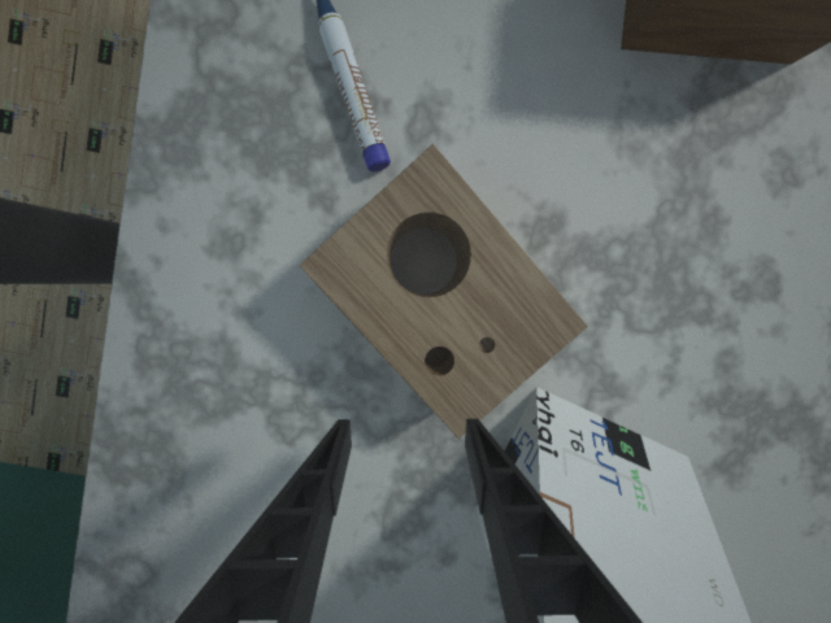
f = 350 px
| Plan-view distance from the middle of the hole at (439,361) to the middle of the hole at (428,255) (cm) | 4.6 |
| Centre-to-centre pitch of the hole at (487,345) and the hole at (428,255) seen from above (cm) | 4.7 |
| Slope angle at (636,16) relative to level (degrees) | 90 |
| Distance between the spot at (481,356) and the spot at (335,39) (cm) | 16.7 |
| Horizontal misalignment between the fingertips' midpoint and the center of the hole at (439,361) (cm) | 2.3 |
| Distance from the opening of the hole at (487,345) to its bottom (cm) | 0.4 |
